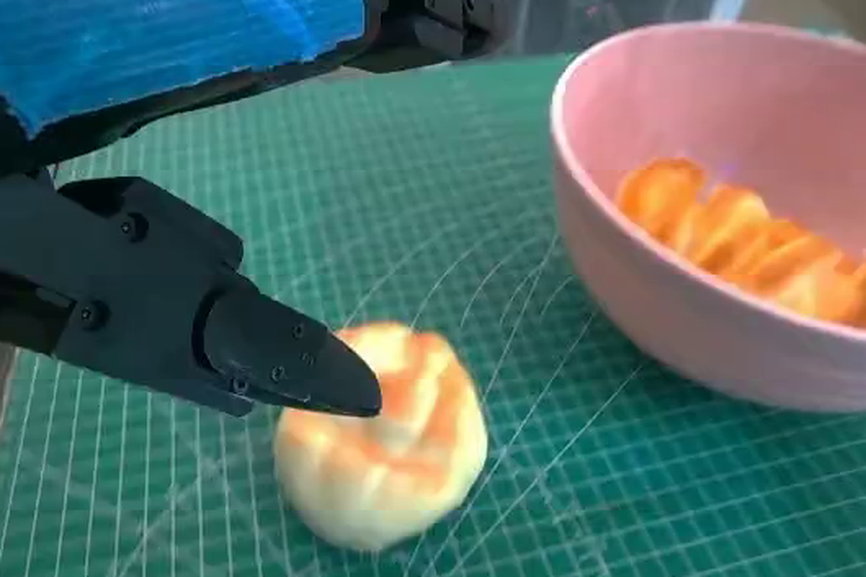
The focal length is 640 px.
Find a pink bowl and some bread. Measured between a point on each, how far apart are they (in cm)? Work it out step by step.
Pink bowl: at (786, 115), depth ~ 30.5 cm
Bread: at (370, 483), depth ~ 20.1 cm
Offset across the image ~ 24.0 cm
Depth offset = 30.5 - 20.1 = 10.4 cm
Straight-line distance = sqrt(offset across the image**2 + depth offset**2) = sqrt(24.0**2 + 10.4**2) = 26.2 cm
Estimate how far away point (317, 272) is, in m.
0.32
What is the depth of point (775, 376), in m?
0.20
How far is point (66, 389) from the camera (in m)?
0.27
